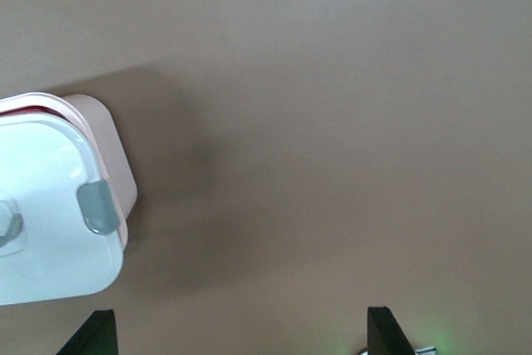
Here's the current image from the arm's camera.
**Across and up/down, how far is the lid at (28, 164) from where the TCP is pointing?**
26.2 cm to the left, 1.8 cm up.

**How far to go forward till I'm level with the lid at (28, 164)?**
About 32.3 cm.

